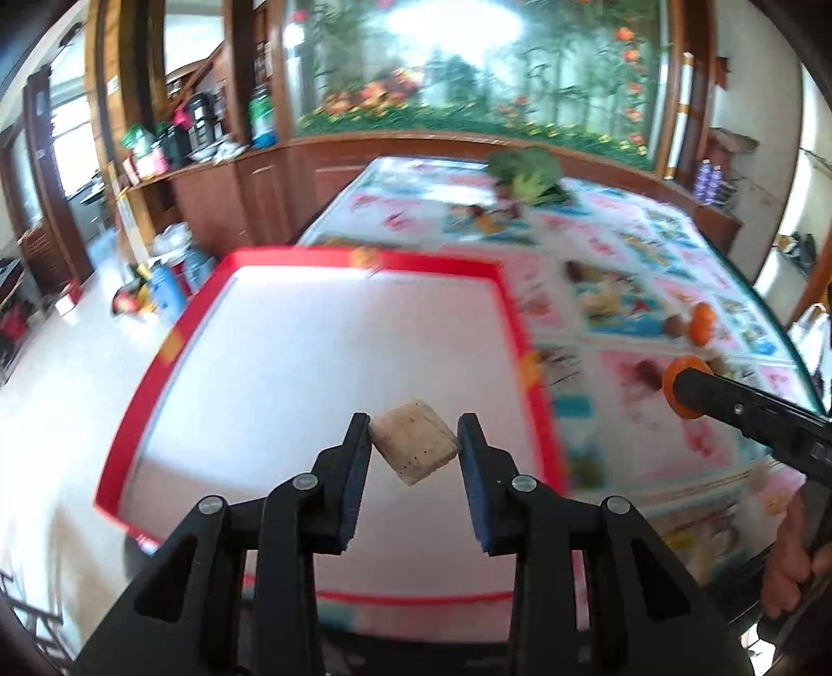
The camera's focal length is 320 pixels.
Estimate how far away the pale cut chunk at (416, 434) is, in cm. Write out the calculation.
Physical size ≈ 2.3 cm
Edges: (384, 458), (440, 418)
Size in the image = √((440 - 384)² + (458 - 418)²) = 69 px
Distance from the camera = focal length · physical size / size in the image = 320 · 2.3 / 69 = 10.7 cm
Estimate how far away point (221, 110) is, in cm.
110.4
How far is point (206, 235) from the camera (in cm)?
131.7
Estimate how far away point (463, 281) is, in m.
0.290
